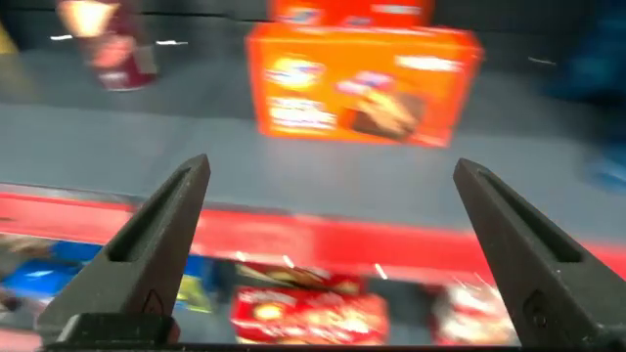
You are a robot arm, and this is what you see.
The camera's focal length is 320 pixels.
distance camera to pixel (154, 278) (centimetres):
8
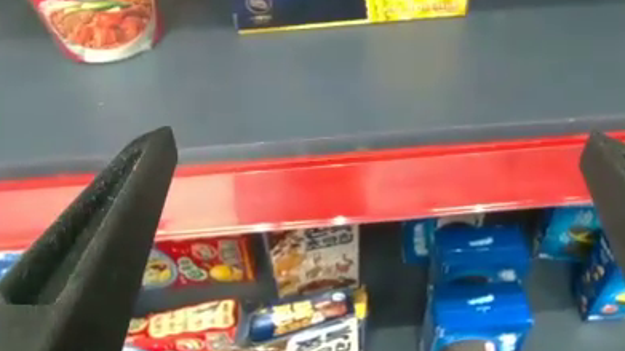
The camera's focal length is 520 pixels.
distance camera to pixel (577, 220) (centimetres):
63
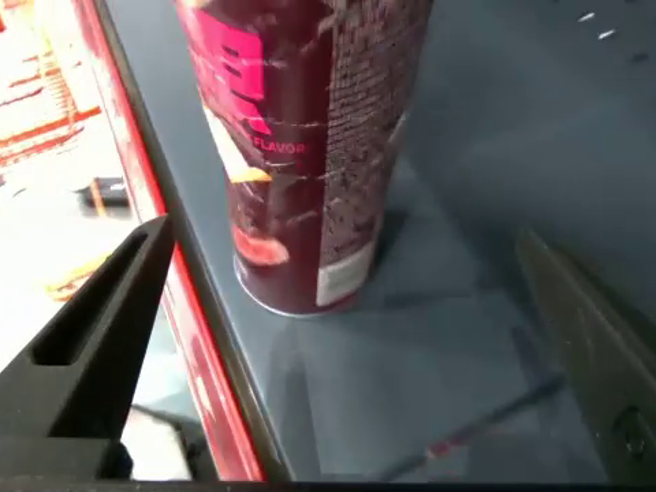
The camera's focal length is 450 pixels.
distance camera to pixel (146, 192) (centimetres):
25
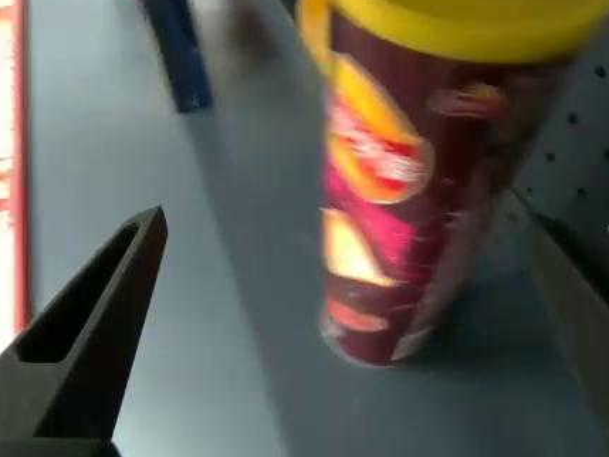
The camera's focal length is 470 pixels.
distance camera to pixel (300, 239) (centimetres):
33
